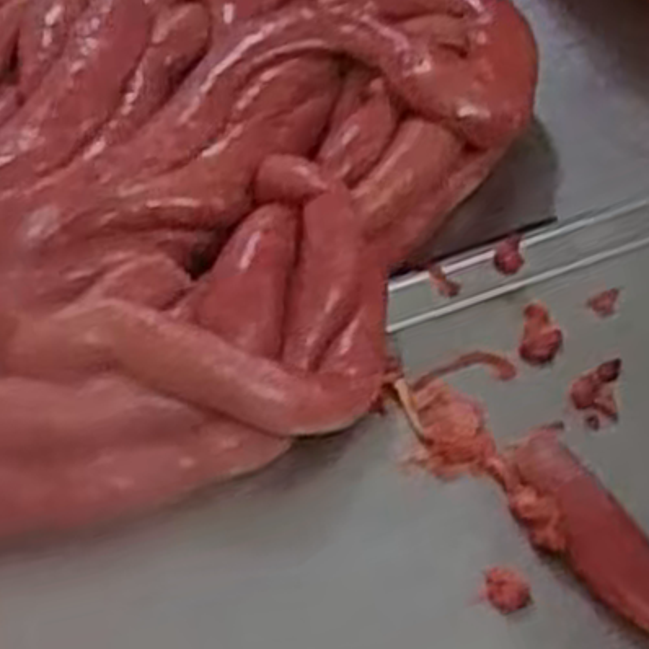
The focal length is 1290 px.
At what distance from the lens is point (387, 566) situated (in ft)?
1.753

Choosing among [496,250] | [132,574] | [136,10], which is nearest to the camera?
[132,574]

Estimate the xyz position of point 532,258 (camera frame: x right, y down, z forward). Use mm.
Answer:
(98, -31, 627)

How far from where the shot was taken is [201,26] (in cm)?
70.2

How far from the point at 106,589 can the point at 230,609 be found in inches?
2.03

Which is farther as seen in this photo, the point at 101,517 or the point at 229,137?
the point at 229,137

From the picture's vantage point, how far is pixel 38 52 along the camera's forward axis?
0.684 m

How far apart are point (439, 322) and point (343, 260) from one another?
6.3cm

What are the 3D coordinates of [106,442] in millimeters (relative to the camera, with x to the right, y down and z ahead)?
(-92, 50, 538)

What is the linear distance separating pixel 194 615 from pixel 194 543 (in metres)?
0.032

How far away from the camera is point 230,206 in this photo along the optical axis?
0.612 metres

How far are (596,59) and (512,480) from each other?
0.301m

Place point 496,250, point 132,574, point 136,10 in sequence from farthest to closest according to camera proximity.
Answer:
1. point 136,10
2. point 496,250
3. point 132,574

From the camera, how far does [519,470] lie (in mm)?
560

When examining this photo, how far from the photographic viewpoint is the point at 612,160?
0.694 metres

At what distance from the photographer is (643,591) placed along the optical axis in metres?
0.526

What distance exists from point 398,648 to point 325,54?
30.9 cm

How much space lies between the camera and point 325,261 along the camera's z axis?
0.571 metres

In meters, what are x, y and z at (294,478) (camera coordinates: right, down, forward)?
(-0.013, 0.067, 0.558)

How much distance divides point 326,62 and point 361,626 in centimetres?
29.5

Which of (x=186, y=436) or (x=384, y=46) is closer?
(x=186, y=436)

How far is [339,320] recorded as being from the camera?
0.573m

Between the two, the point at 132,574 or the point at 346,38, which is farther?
the point at 346,38
